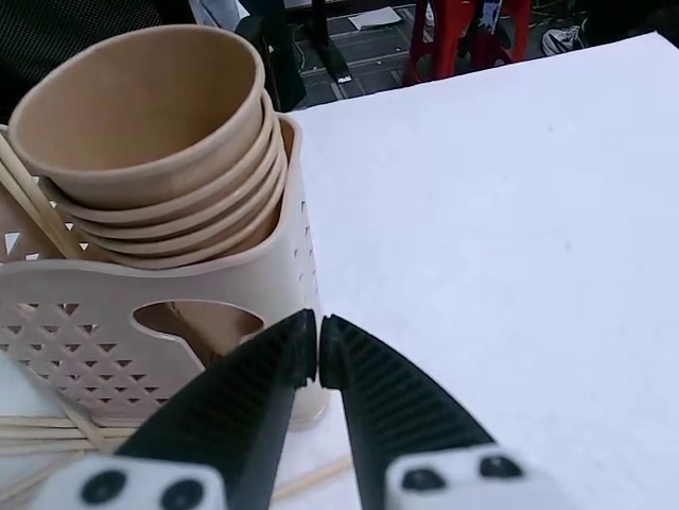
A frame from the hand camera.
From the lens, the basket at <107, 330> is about 8 inches away.
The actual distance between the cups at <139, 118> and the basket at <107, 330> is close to 3 inches.
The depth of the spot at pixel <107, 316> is 7 inches.
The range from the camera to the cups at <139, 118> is 7 inches.
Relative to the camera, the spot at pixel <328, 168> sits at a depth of 16 inches.
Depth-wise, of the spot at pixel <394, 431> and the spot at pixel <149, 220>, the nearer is the spot at pixel <394, 431>.
